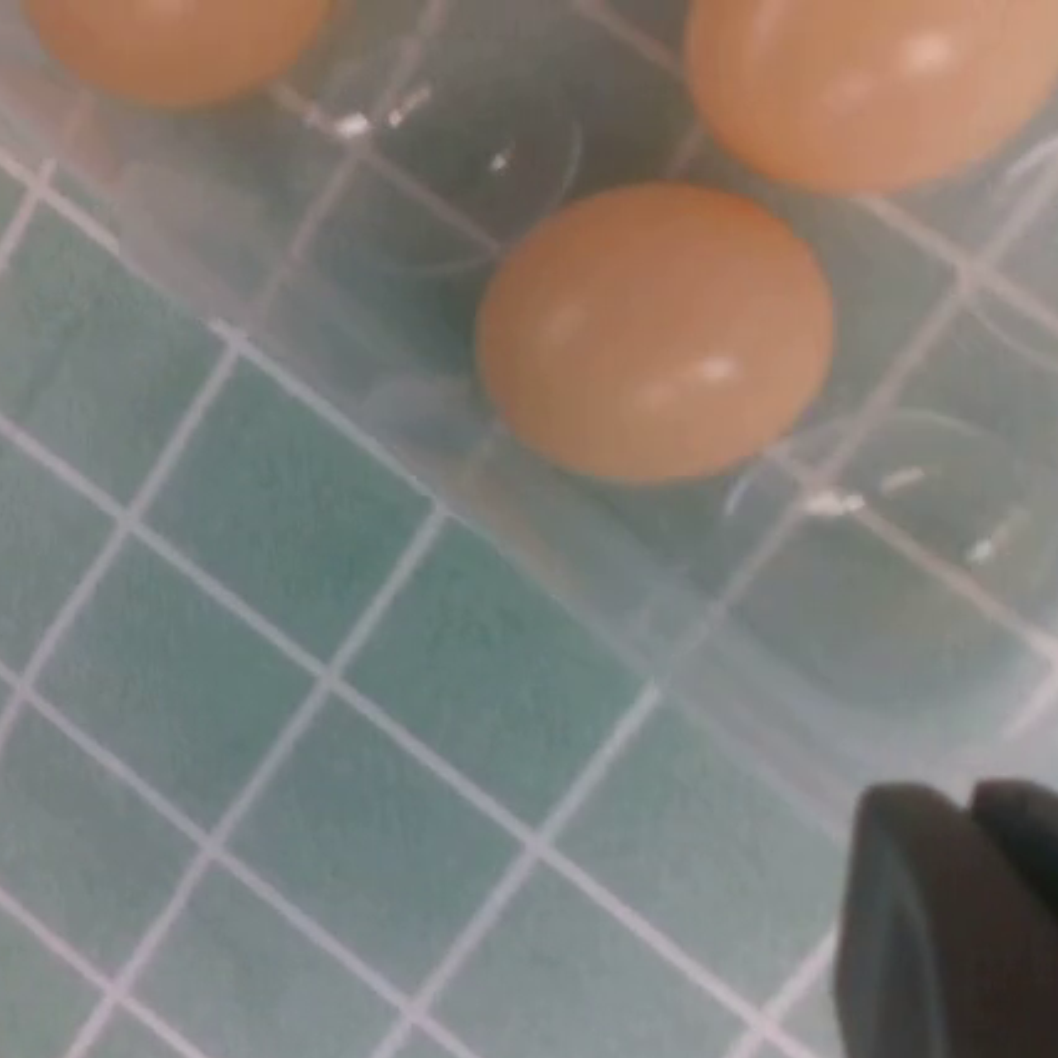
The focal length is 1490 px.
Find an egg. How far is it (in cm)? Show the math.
Position in the image: (657, 323)
Edge pixels: (476, 333), (833, 333)
Apparent size = 833 - 476 = 357 px
Real size ≈ 5.2 cm
Distance from the camera = focal length × real size / apparent size = 1490 × 5.2 / 357 = 21.7 cm
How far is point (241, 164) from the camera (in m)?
0.27
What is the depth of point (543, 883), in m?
0.27
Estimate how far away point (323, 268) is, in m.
0.27
